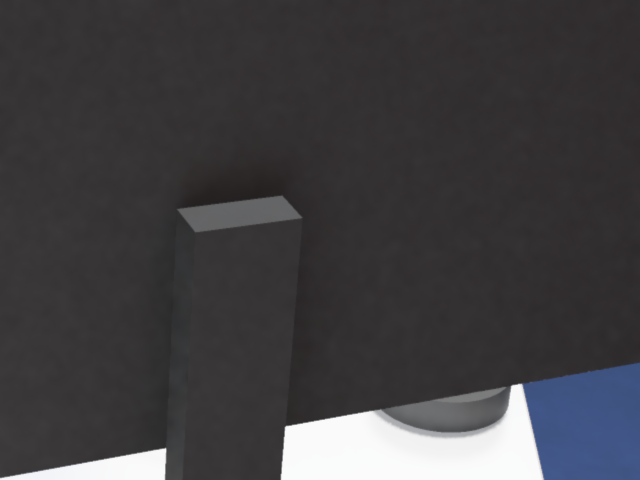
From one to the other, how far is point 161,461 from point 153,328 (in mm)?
291

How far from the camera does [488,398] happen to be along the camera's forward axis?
1251 mm

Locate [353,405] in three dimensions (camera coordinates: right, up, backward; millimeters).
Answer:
(18, -89, -1000)

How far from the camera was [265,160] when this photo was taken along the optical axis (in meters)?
0.91

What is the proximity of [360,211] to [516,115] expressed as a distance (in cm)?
9.5

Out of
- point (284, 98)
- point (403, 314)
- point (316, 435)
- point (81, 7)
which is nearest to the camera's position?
point (81, 7)

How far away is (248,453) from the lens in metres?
0.95

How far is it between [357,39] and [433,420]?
0.42m

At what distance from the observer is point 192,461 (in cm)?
93.8

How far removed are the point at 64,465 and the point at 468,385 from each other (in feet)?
0.76

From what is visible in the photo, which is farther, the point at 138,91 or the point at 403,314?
the point at 403,314

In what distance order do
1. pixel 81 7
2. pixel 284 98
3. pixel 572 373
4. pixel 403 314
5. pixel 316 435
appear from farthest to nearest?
pixel 316 435, pixel 572 373, pixel 403 314, pixel 284 98, pixel 81 7

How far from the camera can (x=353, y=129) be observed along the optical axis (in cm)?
91.9

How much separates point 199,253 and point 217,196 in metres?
0.04

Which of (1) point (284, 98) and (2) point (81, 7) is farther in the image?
(1) point (284, 98)

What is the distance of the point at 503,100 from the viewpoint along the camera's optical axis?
0.95m

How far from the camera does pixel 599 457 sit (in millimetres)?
2410

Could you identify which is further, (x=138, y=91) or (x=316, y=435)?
(x=316, y=435)

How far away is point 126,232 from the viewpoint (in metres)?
0.89

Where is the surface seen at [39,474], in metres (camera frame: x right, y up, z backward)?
(-0.176, -0.148, -1.174)

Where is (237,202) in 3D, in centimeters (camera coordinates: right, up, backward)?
(-4.0, 1.8, -90.7)

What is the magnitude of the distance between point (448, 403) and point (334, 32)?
417 mm

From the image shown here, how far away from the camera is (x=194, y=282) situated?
889 millimetres
